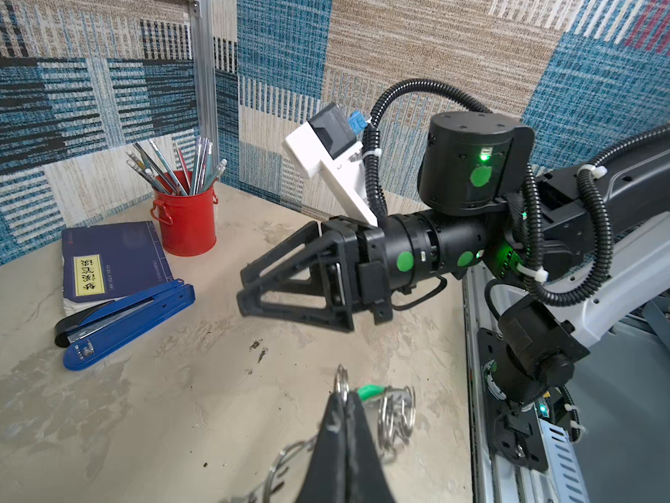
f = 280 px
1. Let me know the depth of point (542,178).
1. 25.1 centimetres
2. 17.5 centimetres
1
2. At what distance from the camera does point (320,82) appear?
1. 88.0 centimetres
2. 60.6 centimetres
2
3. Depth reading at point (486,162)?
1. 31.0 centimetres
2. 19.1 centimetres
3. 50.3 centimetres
2
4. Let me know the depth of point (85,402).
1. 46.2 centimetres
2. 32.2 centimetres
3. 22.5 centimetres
2
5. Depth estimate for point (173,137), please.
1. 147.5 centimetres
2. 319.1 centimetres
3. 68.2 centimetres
3
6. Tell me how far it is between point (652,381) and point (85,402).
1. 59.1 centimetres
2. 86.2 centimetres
2
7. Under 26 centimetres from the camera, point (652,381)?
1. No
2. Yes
1
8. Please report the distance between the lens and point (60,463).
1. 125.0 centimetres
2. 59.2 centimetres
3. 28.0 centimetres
3
